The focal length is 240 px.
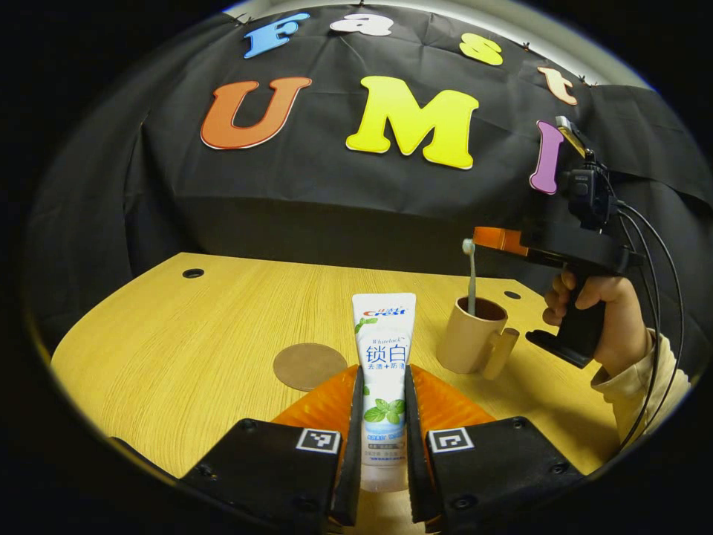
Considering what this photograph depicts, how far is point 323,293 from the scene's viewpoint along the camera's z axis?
1.499 feet

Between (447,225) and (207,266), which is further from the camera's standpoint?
(447,225)

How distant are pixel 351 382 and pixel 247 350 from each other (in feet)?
0.667

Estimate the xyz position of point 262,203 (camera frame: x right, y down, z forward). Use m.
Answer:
(-0.233, -0.177, 0.532)

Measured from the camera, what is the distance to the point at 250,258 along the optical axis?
1.931 ft

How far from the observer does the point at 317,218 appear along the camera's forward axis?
0.569m

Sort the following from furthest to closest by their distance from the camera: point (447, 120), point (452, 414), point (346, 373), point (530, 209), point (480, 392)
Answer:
point (530, 209), point (447, 120), point (480, 392), point (346, 373), point (452, 414)

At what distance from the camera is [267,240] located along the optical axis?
0.573 m

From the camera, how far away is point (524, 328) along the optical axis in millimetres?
383

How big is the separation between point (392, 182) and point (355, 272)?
0.274 metres

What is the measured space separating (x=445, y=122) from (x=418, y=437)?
0.709 m

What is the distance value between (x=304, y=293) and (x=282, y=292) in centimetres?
4.4

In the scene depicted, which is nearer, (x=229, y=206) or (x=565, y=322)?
(x=565, y=322)

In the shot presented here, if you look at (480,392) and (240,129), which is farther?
(240,129)

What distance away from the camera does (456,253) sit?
634mm

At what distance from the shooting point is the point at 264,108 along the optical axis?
17.78 inches

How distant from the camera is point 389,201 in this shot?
0.569m

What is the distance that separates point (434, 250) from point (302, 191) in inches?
15.35

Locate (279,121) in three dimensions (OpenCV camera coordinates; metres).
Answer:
(-0.208, -0.415, 0.473)

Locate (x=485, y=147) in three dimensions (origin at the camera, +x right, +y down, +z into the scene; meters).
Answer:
(0.353, -0.395, 0.524)

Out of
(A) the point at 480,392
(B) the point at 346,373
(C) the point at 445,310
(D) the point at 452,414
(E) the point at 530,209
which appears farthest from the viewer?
(E) the point at 530,209

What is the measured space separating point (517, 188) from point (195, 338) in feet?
2.825

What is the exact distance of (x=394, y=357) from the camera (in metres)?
0.132
